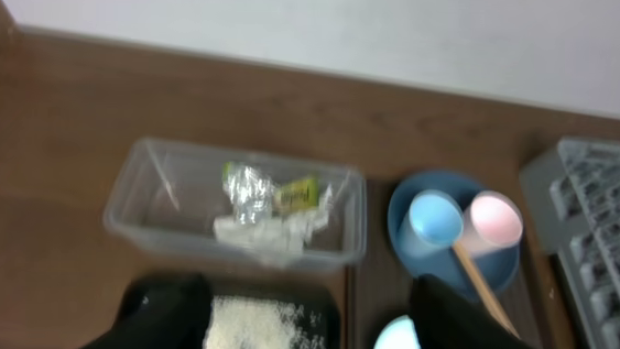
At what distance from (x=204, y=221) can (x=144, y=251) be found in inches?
3.53

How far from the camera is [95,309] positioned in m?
0.46

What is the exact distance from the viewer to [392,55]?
68.6 centimetres

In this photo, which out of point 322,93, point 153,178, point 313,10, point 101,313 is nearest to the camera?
point 101,313

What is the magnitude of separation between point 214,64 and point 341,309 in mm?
513

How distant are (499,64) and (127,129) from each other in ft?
2.29

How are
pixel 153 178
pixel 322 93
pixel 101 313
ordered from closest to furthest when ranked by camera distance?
pixel 101 313
pixel 153 178
pixel 322 93

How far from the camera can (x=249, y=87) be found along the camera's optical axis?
687 millimetres

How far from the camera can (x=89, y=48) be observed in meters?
0.69

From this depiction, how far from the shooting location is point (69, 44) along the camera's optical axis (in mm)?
683

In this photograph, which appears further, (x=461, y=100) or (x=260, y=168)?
(x=461, y=100)

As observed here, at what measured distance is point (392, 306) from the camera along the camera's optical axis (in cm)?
51.0

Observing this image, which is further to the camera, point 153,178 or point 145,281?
point 153,178

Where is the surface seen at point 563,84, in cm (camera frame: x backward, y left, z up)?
(-71.6, -51.4, 18.3)

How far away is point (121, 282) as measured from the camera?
48.0 cm

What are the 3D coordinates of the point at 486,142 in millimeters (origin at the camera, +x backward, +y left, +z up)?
(-694, -343, 62)

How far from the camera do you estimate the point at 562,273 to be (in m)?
0.55

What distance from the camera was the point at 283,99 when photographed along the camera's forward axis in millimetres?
681

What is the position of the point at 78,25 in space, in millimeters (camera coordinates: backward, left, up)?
(-678, 447, 288)

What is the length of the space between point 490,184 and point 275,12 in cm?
49.2

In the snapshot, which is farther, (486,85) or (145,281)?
(486,85)

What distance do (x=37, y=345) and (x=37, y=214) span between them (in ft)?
0.59

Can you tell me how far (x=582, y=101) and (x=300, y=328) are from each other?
2.451ft
